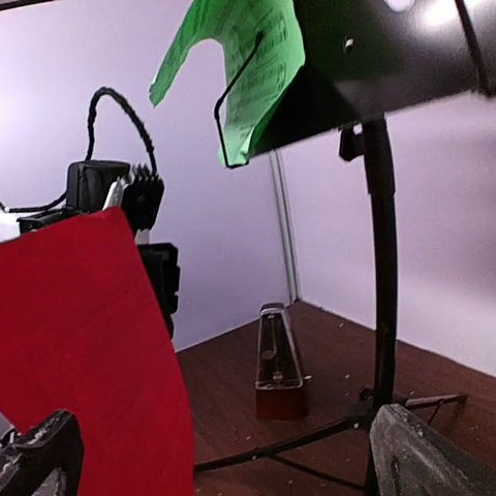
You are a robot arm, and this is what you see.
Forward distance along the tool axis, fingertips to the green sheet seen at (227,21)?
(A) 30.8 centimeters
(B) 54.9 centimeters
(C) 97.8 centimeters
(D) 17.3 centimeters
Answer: A
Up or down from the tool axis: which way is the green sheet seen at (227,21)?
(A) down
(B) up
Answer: B
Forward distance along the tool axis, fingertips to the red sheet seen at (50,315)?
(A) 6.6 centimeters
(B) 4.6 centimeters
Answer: A
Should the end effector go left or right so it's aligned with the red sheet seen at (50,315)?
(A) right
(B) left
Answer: B
